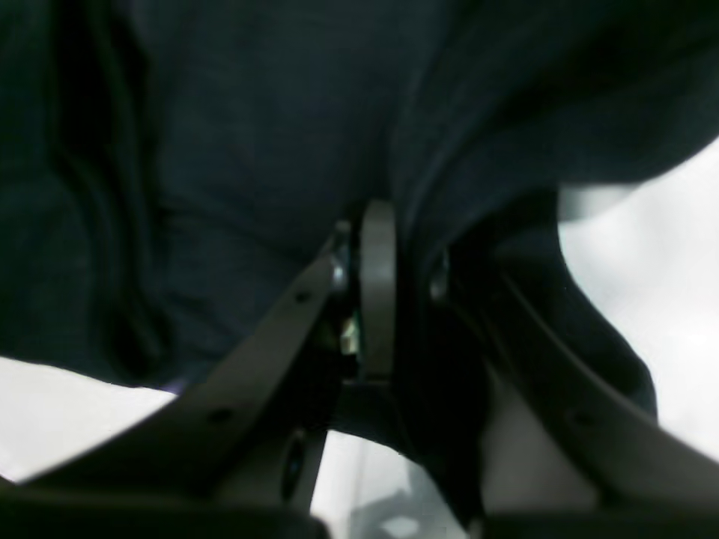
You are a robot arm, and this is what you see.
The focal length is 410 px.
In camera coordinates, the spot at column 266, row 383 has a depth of 2.6 inches.
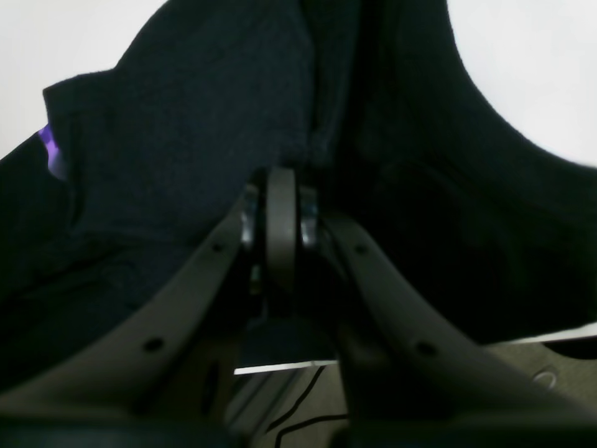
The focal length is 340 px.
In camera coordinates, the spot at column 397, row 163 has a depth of 5.7 inches.
